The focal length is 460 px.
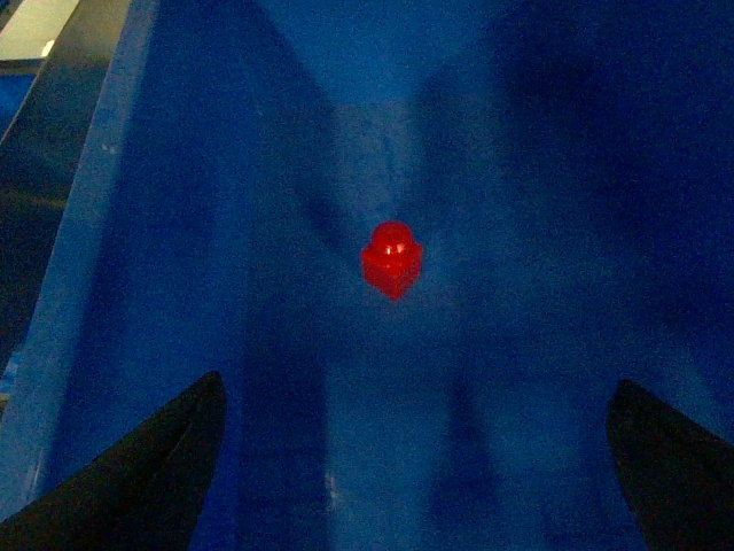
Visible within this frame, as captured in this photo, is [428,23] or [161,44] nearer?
[161,44]

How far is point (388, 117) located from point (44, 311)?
1.124ft

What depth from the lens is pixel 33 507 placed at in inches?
2.45

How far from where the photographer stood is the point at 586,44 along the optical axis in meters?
0.402

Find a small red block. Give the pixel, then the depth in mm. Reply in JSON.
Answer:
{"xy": [391, 260], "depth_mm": 301}

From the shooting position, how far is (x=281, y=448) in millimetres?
291

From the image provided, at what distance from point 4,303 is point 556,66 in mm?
508

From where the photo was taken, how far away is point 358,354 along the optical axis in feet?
1.053

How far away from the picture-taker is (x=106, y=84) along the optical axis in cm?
21.1

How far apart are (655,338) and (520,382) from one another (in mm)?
103

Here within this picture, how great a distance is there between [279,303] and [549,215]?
227 millimetres

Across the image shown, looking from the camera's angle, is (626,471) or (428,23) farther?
(428,23)

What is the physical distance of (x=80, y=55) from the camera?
1.613 feet

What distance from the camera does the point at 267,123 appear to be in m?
0.421

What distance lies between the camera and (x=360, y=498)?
0.276m

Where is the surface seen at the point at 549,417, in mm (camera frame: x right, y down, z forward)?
(112, 86, 295)

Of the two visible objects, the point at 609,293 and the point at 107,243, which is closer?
the point at 107,243

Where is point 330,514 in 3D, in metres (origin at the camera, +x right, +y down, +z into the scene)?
(-0.027, 0.137, 0.272)

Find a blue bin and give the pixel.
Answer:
[172,231]
